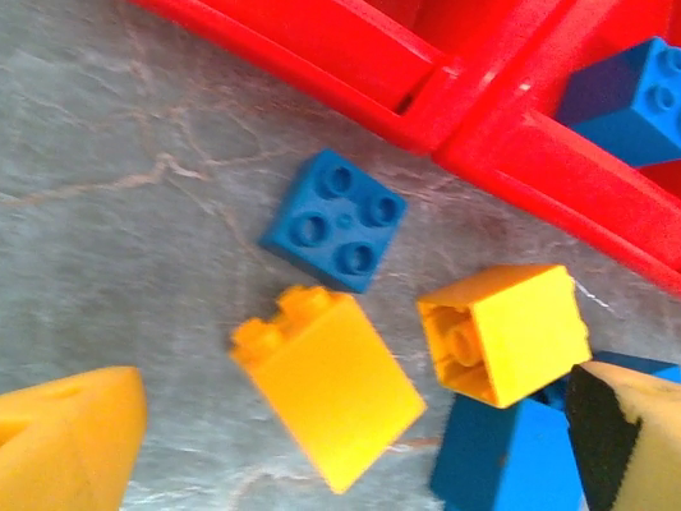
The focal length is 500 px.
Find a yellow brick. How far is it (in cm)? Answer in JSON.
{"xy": [326, 403], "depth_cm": 12.4}
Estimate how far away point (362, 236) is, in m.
0.147
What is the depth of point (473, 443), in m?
0.156
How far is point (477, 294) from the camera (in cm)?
15.3
